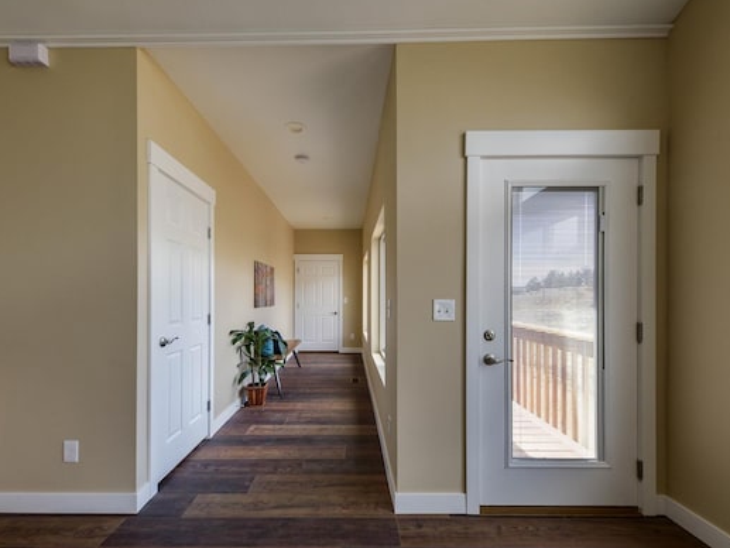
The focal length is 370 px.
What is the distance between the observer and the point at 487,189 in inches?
81.9

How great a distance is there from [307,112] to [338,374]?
3708 mm

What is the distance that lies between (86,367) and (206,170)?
5.62ft

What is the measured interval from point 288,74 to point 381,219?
145 cm

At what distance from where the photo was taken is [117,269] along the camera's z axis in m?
1.92

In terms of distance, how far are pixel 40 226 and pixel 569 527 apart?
3.23 meters

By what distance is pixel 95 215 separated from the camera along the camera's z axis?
6.32 feet

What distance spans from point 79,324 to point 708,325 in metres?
3.18

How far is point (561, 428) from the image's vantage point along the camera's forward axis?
2098 mm

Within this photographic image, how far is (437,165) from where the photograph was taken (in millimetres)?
2065

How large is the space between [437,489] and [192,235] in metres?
2.31

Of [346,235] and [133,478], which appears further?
[346,235]

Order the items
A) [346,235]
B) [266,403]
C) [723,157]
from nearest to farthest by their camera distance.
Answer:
[723,157], [266,403], [346,235]

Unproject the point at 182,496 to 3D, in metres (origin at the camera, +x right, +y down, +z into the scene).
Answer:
(-1.08, 1.31, 2.04)

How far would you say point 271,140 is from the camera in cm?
331

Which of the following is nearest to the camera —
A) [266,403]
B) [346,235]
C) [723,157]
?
[723,157]

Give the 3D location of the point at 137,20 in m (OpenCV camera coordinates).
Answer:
(-1.18, -1.31, 1.84)

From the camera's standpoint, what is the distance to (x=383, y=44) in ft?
6.86

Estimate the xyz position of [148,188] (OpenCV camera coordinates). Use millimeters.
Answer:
(-1257, -493, 2047)

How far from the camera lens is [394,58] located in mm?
2150

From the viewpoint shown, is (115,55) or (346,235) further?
(346,235)

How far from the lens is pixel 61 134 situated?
1920mm

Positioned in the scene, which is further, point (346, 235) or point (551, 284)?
point (346, 235)
